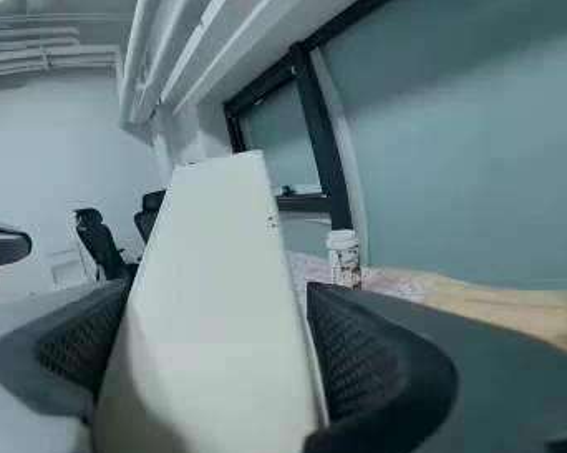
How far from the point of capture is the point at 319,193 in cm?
149.1

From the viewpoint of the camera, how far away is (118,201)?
88.05 inches

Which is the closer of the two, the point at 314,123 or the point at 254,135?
the point at 314,123

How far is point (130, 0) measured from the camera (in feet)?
4.895

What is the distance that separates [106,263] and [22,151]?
4.830ft

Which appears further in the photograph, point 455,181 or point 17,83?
point 17,83

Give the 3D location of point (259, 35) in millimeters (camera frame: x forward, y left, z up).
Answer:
(959, 77, 890)

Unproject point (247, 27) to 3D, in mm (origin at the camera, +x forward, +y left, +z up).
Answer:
(989, 138, 985)

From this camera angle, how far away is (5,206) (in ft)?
4.949

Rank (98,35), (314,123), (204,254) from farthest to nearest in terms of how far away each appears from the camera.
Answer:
(98,35) > (314,123) > (204,254)

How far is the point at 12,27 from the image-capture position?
932mm

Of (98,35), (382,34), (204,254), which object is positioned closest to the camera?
(204,254)

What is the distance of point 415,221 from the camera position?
3.761 feet

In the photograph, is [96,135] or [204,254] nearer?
[204,254]

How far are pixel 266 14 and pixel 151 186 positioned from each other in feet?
7.121

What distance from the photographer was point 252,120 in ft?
5.832

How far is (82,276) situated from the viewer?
2063mm

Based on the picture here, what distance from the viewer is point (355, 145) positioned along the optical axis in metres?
1.235

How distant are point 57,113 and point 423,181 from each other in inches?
121.59

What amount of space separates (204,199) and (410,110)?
3.714 ft

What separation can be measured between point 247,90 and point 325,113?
687mm

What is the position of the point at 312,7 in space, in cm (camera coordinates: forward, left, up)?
(80.5, -17.1, 88.7)

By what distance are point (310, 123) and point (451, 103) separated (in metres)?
0.676
